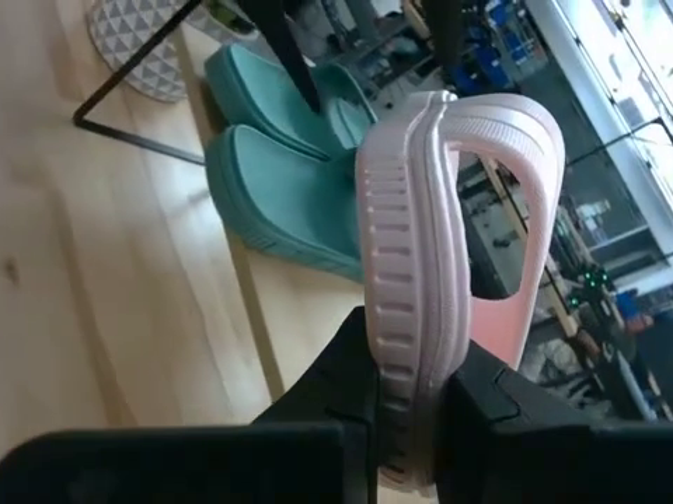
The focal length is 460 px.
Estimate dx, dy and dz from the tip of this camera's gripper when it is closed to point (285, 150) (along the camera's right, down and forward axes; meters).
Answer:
(-0.053, -0.092, 0.225)

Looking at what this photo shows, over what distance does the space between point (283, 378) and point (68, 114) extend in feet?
1.059

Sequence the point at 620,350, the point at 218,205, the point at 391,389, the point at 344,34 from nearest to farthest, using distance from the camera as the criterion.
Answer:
the point at 391,389
the point at 218,205
the point at 620,350
the point at 344,34

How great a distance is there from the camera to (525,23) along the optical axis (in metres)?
4.232

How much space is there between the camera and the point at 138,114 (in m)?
0.490

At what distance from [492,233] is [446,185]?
3.150m

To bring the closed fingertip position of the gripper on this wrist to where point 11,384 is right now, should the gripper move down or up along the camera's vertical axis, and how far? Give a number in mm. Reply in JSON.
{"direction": "down", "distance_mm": 65}

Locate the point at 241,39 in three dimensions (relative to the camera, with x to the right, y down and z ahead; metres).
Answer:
(-0.099, -0.224, 0.485)

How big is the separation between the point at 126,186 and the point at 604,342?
10.033ft

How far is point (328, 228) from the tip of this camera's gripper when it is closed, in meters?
0.232

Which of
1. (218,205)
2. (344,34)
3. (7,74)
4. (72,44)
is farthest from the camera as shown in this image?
(344,34)

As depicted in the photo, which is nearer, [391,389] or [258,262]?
[391,389]

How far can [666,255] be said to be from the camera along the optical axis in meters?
3.570

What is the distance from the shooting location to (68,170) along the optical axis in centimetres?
39.4

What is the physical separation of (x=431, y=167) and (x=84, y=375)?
33.0cm

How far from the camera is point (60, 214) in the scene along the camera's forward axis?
37.1cm

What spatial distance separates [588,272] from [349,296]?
2.982 m

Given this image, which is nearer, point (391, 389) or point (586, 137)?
point (391, 389)

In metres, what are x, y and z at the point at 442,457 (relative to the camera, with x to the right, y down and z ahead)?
(0.019, 0.036, 0.079)

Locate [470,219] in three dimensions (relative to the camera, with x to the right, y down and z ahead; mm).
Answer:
(924, -226, 3095)

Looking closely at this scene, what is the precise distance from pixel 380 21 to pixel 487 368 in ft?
11.657

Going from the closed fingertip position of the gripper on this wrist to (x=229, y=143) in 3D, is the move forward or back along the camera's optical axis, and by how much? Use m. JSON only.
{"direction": "forward", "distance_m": 0.177}

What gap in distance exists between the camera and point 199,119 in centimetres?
32.6

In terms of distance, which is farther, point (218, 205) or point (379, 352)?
point (218, 205)

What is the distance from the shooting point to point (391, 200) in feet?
0.271

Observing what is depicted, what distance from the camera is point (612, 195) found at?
378.0 cm

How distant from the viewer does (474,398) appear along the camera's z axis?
0.066 metres
